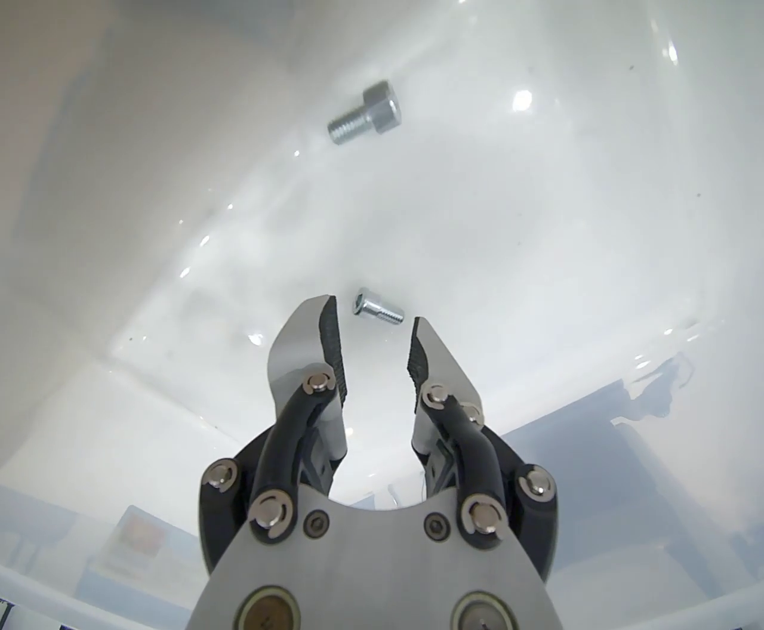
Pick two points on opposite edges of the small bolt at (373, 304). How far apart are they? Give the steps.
Actual span ≈ 2.4 cm
Opposite edges: (355, 299), (404, 313)
Apparent span = √((404 − 355)² + (313 − 299)²) = 51 px
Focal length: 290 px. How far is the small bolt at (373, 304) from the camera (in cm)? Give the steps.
Depth = focal length × actual span / apparent span = 290 × 2.4 / 51 = 13.6 cm
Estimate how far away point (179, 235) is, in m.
0.105
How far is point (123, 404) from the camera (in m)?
0.165
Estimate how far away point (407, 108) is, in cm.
8.4
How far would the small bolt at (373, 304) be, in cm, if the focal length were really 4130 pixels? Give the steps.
Depth = focal length × actual span / apparent span = 4130 × 2.4 / 51 = 194.4 cm
